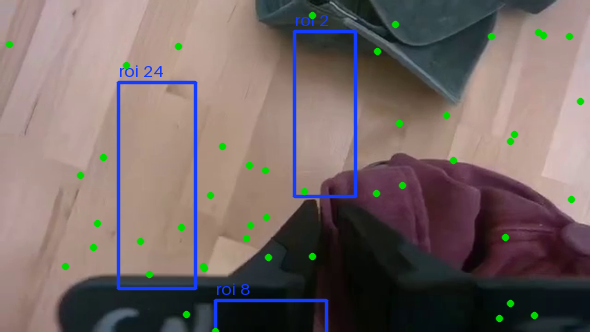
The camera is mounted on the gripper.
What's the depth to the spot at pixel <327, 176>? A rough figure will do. Its depth is about 290 mm.
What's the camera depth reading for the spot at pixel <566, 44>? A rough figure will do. I'd estimate 299 mm.
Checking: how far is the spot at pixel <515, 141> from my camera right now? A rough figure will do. It's about 294 mm away.
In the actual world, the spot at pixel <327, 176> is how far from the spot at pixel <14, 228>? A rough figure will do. The distance is about 303 mm.
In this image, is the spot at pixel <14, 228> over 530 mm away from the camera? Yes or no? No.
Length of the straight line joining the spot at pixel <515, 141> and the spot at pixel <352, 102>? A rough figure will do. Roughly 166 mm in a straight line.
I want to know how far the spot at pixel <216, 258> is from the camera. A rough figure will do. Its depth is about 286 mm.
